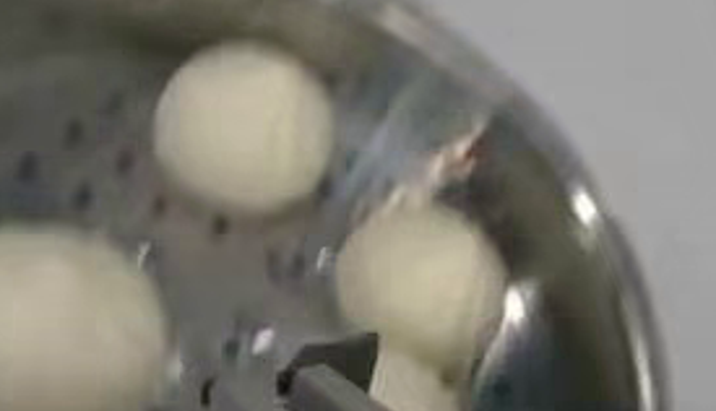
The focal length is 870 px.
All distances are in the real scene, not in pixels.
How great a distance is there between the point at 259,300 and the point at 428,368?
0.236 feet

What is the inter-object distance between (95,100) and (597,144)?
353 millimetres

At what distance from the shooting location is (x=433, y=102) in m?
0.39

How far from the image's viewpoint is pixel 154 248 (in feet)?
1.17

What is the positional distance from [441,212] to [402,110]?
5.6cm

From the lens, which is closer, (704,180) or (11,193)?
(11,193)

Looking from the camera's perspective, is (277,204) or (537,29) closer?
(277,204)

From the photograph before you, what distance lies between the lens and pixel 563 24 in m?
0.63

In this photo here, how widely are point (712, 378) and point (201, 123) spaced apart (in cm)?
34.5

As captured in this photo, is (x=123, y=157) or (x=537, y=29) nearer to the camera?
(x=123, y=157)

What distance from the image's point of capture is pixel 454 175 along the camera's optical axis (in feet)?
1.29

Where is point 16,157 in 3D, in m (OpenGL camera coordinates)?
(-0.125, 0.019, -0.352)

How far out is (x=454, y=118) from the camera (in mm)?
391

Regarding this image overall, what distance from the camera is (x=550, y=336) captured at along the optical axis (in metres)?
0.36

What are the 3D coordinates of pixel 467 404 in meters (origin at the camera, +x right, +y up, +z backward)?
(0.046, -0.082, -0.362)

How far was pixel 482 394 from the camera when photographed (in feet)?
1.20

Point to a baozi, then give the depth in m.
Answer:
[24, 349], 0.274 m

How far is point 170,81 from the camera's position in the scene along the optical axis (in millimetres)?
382
